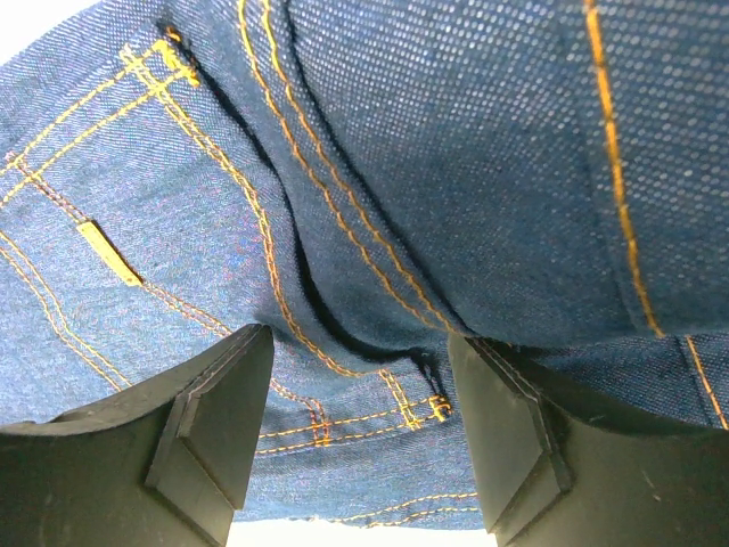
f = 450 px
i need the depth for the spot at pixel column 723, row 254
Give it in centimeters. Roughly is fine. ~10 centimeters.
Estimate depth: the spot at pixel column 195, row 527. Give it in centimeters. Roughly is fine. ~8 centimeters.
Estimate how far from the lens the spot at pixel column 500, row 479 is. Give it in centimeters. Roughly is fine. ~10 centimeters.
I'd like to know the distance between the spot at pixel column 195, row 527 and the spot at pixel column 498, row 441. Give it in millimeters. ~66 millimeters.
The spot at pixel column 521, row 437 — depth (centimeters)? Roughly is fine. ~9 centimeters.
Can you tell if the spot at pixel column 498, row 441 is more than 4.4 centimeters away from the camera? Yes.
